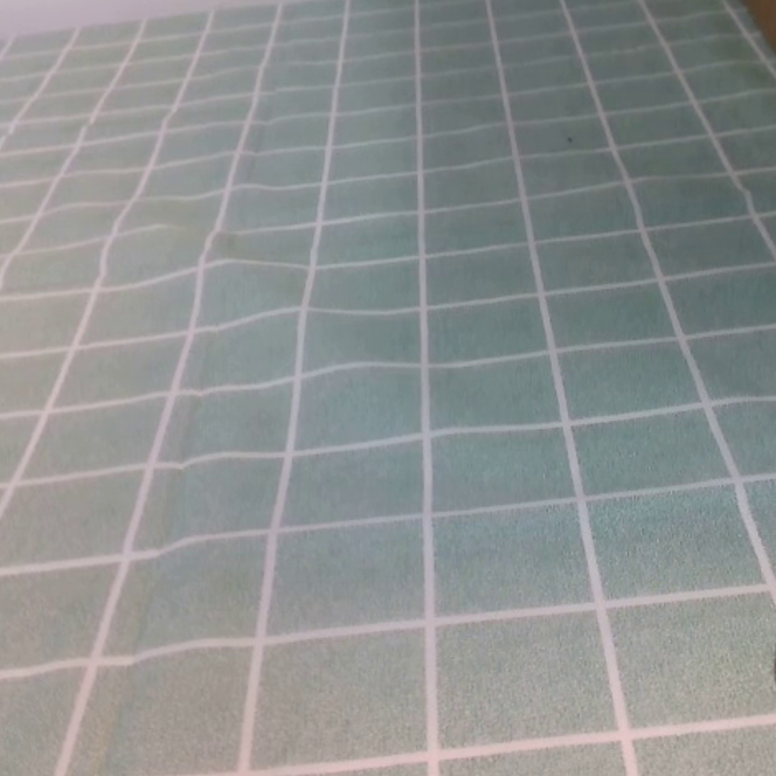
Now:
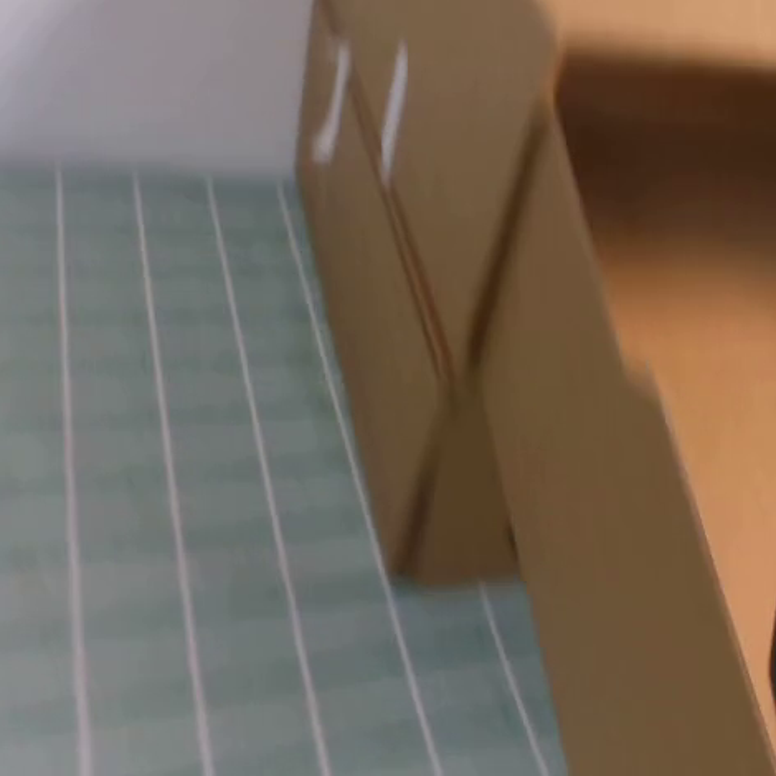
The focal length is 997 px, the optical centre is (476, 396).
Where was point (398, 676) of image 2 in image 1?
out of view
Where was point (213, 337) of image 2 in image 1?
[633, 36]
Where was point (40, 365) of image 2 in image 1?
[473, 68]
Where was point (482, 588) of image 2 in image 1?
out of view
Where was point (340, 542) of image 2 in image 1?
out of view
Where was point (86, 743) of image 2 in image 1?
[548, 300]
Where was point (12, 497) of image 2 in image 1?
[458, 149]
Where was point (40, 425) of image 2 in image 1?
[478, 103]
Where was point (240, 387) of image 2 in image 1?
[665, 64]
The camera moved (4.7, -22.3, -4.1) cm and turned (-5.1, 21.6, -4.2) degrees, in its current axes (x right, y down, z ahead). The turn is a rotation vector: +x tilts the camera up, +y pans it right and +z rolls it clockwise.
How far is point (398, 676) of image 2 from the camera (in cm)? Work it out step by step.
Same point in image 1: out of view, so can't triangulate
Depth ≈ 47.3 cm
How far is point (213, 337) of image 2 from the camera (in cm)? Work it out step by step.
Same point in image 1: (633, 36)
Lens distortion: small
Corrected for the turn = (633, 36) rotated by (5.1, -21.6, 4.2) degrees = (282, -73)
Shift in y = -73 - 337 = -410 px
Pixels from centre = -73 - 396 = -469 px
Depth = (focal length * move down - pixels from centre * move ahead) / shift = (997 * (-22.3) - (-469) * (-4.1)) / (-410) = (-22233.1 - 1922.9) / (-410) = -24156 / (-410) = 58.9 cm
